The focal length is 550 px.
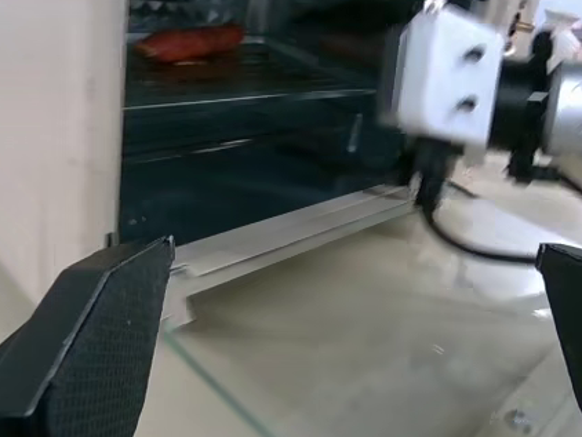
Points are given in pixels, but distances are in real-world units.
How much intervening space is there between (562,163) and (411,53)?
0.099m

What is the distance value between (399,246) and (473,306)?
0.067 metres

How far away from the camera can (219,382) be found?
9.47 inches

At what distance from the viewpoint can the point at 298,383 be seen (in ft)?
0.807

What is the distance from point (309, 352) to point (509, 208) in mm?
249

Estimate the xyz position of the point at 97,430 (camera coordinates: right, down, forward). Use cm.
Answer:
(-2.4, 2.7, 6.9)

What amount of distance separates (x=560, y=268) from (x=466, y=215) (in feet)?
1.084

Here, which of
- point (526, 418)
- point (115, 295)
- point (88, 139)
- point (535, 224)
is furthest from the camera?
point (535, 224)

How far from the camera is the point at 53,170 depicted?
0.195m

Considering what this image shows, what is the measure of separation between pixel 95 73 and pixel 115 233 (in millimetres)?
55

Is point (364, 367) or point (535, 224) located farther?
point (535, 224)

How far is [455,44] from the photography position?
218 millimetres

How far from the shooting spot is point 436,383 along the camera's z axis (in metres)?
0.256

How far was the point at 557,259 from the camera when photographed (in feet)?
0.311

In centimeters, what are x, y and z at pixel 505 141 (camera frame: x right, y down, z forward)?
(10.4, -3.7, 25.8)

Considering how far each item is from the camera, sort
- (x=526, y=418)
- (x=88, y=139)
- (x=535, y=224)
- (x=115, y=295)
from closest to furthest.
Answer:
(x=115, y=295) → (x=88, y=139) → (x=526, y=418) → (x=535, y=224)

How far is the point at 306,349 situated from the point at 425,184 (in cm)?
10.3

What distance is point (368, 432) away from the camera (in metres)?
0.227

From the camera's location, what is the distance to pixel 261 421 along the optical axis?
0.225m

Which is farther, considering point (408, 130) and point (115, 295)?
point (408, 130)

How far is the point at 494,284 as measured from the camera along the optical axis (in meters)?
0.337

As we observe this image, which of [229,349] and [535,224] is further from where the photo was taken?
[535,224]

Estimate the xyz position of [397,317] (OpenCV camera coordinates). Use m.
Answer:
(0.059, 0.055, 0.297)
